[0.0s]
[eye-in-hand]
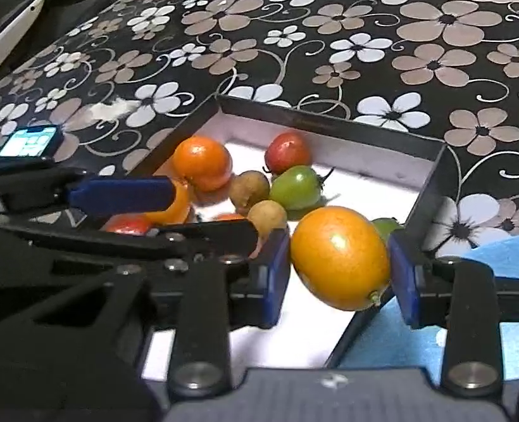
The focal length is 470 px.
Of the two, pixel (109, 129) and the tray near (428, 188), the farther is pixel (109, 129).
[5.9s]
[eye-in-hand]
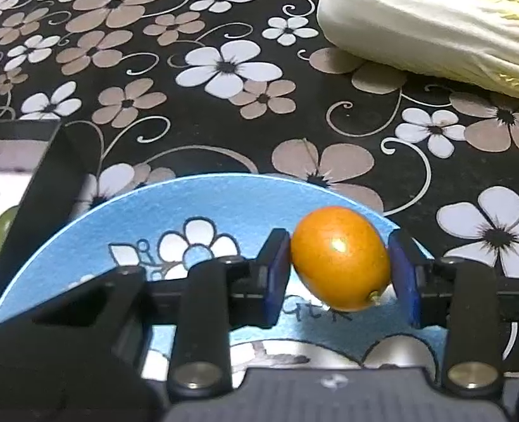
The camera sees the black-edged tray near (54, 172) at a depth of 243 millimeters.
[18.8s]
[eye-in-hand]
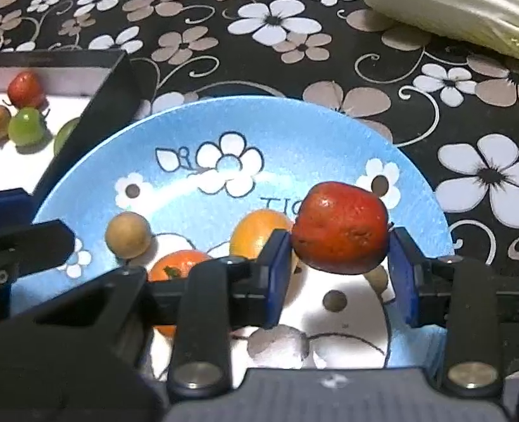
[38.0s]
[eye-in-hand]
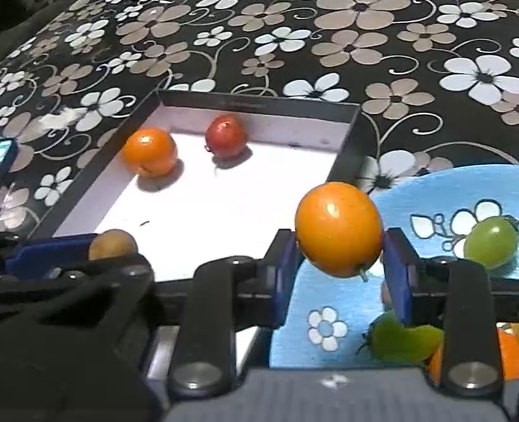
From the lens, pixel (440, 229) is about 249 millimeters away.
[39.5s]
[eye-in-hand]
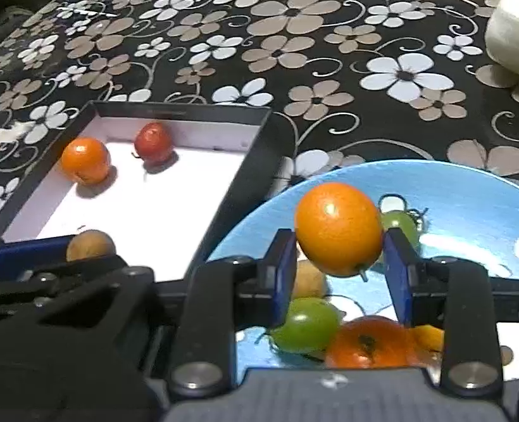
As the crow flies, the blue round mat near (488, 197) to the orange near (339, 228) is 139 millimeters.
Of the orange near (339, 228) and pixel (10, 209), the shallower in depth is the orange near (339, 228).
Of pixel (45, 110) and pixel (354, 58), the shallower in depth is pixel (354, 58).
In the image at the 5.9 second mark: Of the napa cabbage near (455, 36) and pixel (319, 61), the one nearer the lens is the napa cabbage near (455, 36).
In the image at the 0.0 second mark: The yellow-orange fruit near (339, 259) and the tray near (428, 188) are 117 millimeters apart.
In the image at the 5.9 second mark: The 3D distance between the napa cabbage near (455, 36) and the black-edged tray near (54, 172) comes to 246 millimeters.
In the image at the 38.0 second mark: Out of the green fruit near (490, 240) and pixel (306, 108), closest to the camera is the green fruit near (490, 240).
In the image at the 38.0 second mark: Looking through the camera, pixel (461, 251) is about 242 millimeters away.
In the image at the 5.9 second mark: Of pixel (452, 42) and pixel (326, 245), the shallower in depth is pixel (326, 245).
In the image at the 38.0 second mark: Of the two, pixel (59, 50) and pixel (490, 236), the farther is pixel (59, 50).
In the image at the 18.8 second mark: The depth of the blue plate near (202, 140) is 267 millimeters.
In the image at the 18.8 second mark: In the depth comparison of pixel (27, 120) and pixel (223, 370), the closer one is pixel (223, 370).
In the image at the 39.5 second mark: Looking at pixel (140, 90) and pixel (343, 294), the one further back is pixel (140, 90).
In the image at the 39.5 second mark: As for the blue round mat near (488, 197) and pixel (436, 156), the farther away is pixel (436, 156).
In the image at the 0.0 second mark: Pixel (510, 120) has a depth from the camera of 295 millimeters.
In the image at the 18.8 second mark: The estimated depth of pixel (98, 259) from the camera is 243 millimeters.
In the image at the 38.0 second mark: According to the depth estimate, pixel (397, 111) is 341 millimeters from the camera.
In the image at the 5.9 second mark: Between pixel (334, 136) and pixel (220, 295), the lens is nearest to pixel (220, 295).
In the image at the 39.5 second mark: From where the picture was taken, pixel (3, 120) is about 494 millimeters away.
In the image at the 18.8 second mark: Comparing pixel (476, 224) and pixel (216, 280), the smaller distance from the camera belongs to pixel (216, 280).
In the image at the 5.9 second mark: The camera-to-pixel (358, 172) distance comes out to 258 millimeters.
